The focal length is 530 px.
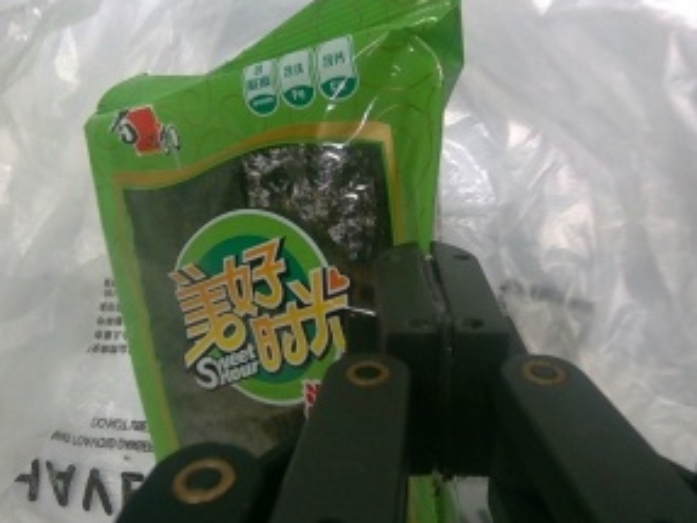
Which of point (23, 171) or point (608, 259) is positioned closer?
point (608, 259)

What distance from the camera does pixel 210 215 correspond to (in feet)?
0.421

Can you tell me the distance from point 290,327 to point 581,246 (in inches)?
3.69

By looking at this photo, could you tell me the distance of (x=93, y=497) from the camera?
0.187m

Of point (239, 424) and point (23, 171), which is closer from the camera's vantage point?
point (239, 424)

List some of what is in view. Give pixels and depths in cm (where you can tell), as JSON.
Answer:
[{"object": "green snack packet", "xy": [265, 246], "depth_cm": 12.4}, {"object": "clear plastic bag", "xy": [83, 482]}]

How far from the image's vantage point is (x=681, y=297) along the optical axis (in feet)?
0.476

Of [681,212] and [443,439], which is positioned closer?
[443,439]

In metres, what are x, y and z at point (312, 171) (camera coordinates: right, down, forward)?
(-0.008, -0.020, 0.116)

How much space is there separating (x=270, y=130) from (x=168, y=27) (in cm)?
14.0

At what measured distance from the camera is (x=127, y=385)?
19.1cm

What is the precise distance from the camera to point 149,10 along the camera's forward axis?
0.230 meters

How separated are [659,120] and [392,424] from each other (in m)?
0.142

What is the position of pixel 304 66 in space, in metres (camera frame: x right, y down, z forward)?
(-0.009, -0.040, 0.110)

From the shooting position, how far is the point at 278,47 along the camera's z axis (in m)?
0.118

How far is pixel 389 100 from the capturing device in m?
0.107

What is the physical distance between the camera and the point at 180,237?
13.3 cm

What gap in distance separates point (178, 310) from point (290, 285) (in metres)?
0.034
